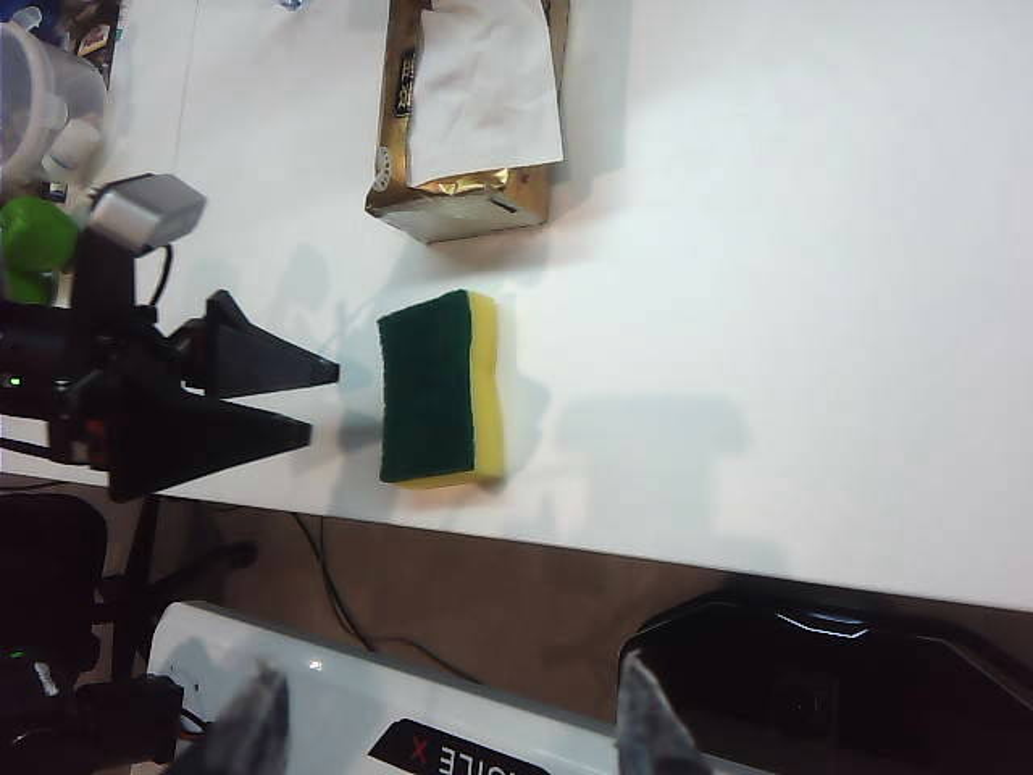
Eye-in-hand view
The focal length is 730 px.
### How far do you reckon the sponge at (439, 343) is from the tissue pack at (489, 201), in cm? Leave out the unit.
8.3

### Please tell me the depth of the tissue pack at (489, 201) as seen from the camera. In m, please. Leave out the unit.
0.387

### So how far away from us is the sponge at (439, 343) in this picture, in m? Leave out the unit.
0.413

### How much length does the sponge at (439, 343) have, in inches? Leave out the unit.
4.1

